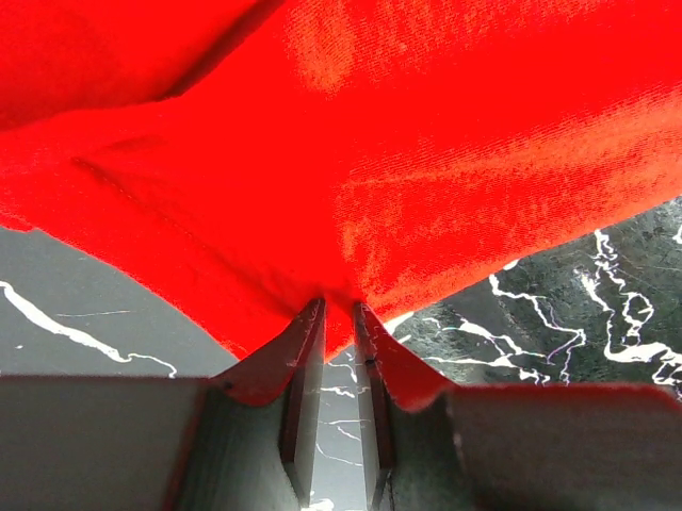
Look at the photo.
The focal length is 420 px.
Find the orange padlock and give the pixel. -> no orange padlock visible
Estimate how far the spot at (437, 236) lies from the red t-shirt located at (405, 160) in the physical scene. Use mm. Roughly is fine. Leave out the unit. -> 29
